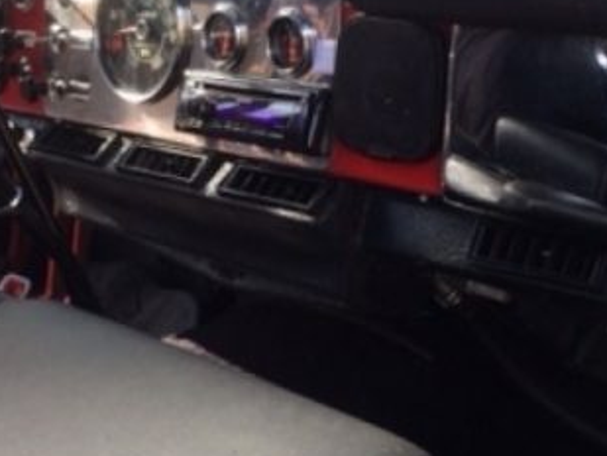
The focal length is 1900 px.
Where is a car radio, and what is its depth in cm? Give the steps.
Position in the image: (254, 113)
Opposite edges: (179, 101), (325, 122)
Size in pixels = √((325 - 179)² + (122 - 101)²) = 148 px
True size ≈ 15.2 cm
Distance = focal length · true size / size in pixels = 1900 · 15.2 / 148 = 195.1 cm
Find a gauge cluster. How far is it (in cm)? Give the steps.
Position in the image: (195, 24)
Opposite edges: (46, 0), (332, 48)
Size in pixels = √((332 - 46)² + (48 - 0)²) = 290 px
True size ≈ 31.1 cm
Distance = focal length · true size / size in pixels = 1900 · 31.1 / 290 = 203.8 cm
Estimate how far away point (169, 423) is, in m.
1.581
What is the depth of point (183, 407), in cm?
159.8
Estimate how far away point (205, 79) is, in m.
2.017
